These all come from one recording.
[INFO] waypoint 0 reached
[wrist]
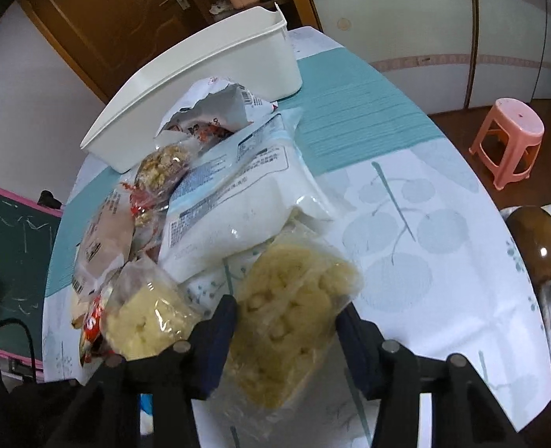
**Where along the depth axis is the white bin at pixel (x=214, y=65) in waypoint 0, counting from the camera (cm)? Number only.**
19

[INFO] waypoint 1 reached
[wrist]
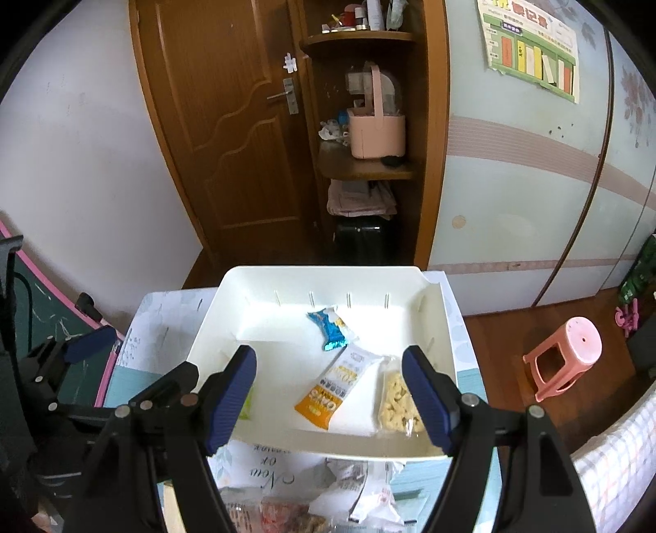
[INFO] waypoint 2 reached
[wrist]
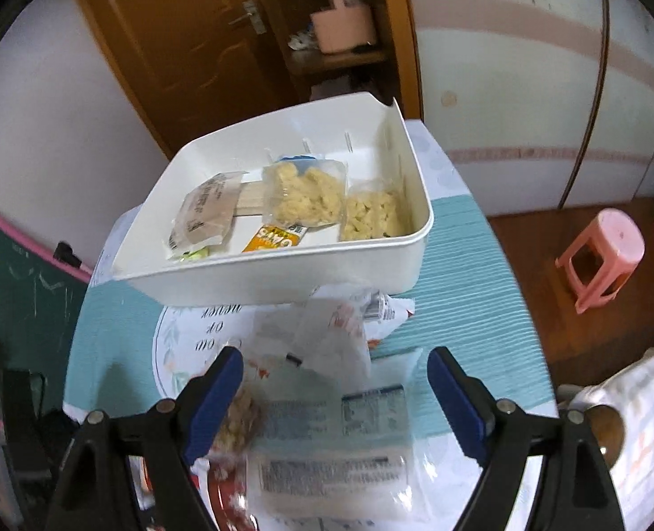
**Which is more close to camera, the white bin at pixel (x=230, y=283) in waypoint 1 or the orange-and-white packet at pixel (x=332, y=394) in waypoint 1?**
orange-and-white packet

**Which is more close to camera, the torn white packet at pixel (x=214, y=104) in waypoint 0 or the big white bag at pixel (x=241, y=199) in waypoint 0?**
big white bag

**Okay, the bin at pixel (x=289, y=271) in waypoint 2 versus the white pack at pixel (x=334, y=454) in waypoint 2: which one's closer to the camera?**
white pack

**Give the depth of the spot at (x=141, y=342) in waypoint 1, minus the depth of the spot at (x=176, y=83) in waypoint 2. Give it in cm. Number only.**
-61

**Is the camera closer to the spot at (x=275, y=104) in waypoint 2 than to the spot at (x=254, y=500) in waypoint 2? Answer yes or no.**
No

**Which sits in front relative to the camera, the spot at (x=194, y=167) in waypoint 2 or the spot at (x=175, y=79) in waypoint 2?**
spot at (x=194, y=167) in waypoint 2

